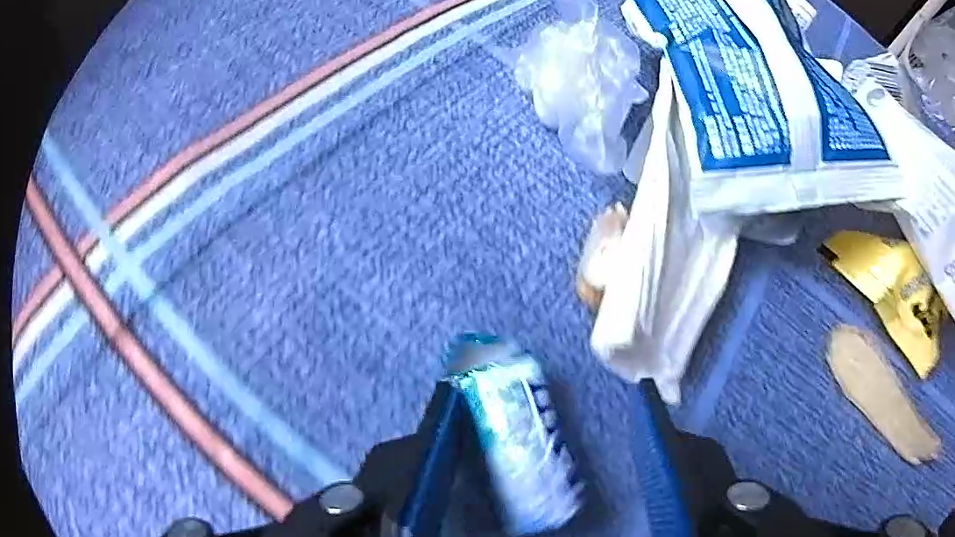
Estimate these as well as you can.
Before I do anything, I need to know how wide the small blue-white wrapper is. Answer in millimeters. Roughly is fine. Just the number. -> 18
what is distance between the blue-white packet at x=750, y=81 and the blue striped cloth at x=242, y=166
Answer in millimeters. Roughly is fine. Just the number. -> 159
